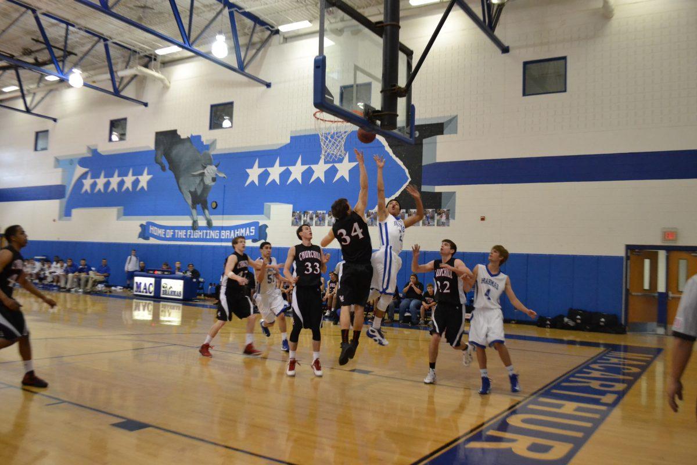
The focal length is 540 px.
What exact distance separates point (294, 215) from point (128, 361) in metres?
10.2

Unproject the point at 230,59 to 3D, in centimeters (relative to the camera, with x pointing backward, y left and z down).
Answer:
(-1803, 395, -577)

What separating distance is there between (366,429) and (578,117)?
11.2 meters

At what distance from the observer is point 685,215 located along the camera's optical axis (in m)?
11.8

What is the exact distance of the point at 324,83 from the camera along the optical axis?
6.02 meters

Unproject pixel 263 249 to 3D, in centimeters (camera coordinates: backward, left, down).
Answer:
(-777, 123, 24)

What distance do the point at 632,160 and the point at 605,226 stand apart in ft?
5.25

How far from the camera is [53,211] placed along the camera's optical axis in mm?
22547

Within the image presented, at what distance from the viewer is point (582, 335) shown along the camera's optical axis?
11.8m

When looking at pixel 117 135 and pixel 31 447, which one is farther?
pixel 117 135

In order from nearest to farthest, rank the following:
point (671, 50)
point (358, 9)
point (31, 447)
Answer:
point (31, 447), point (671, 50), point (358, 9)

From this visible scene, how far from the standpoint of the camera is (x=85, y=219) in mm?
21516

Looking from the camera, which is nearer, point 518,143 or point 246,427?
point 246,427

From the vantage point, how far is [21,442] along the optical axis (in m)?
3.58

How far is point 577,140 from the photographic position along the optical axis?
12938 millimetres

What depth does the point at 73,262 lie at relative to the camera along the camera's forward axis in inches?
852

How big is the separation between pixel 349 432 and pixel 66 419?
218cm

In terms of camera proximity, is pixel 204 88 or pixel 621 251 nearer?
pixel 621 251

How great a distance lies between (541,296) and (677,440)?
929 centimetres

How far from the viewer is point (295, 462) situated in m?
3.38

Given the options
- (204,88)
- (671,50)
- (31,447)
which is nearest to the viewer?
(31,447)

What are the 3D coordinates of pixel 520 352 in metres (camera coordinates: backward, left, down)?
(-8.86, -2.83, 1.97)

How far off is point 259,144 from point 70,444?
14.5 meters
